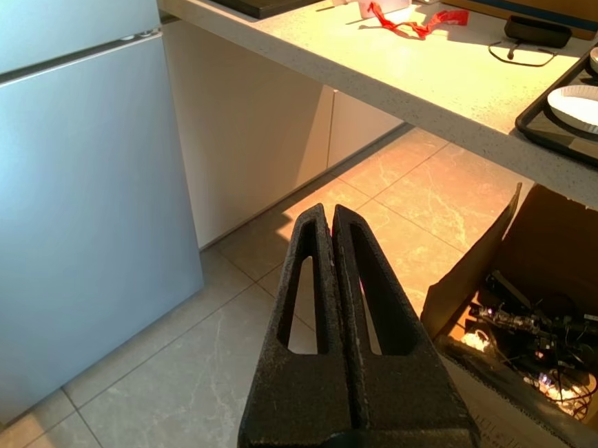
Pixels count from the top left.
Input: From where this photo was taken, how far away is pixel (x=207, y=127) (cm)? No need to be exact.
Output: The camera is 115 cm from pixel (x=207, y=127).
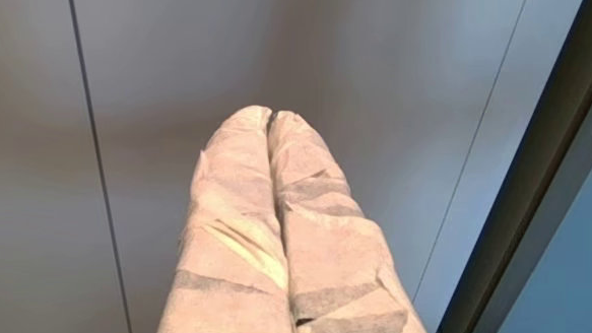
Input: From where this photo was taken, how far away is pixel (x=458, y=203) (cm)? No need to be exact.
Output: The camera is 97 cm from pixel (x=458, y=203).
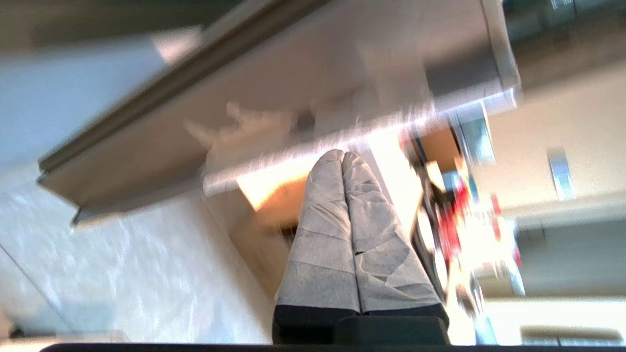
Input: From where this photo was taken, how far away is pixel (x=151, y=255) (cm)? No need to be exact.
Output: The camera is 120 cm from pixel (x=151, y=255).
